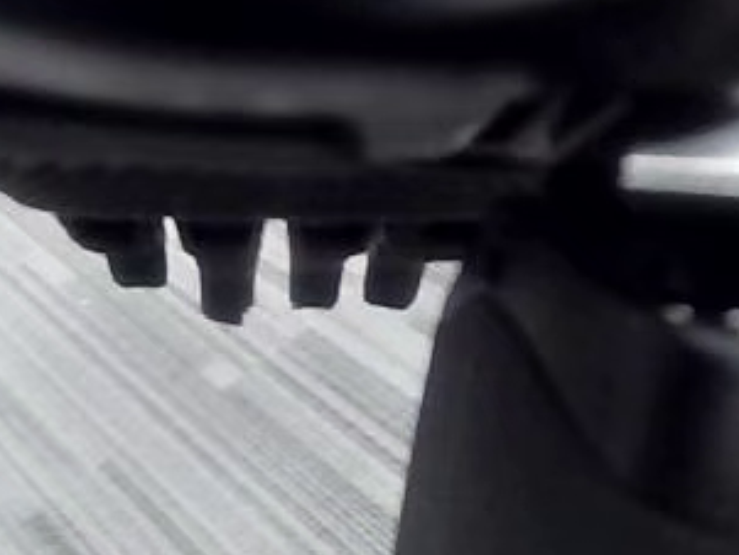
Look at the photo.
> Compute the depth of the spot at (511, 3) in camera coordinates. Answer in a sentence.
From where the picture was taken, the spot at (511, 3) is about 4.3cm away.
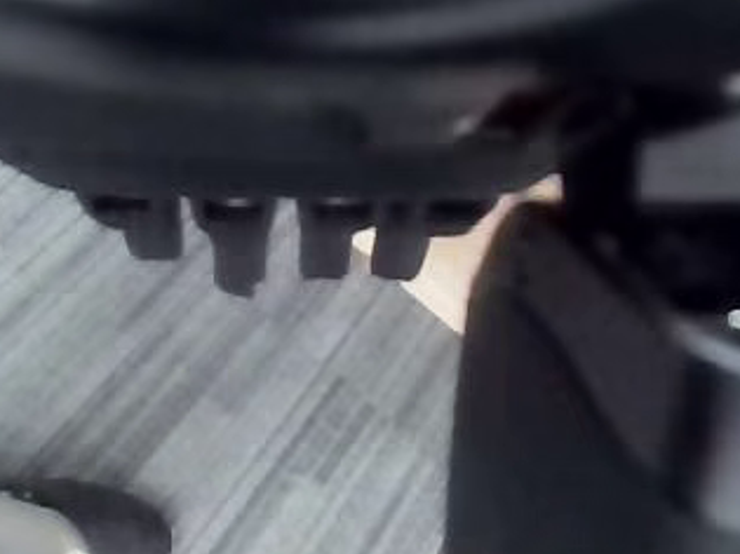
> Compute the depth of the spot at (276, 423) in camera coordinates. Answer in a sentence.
From where the picture was taken, the spot at (276, 423) is about 55.1cm away.
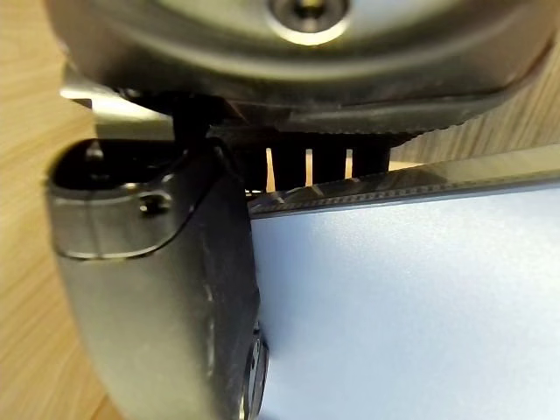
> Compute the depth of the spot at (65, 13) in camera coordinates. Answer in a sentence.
From where the picture was taken, the spot at (65, 13) is about 4.2cm away.
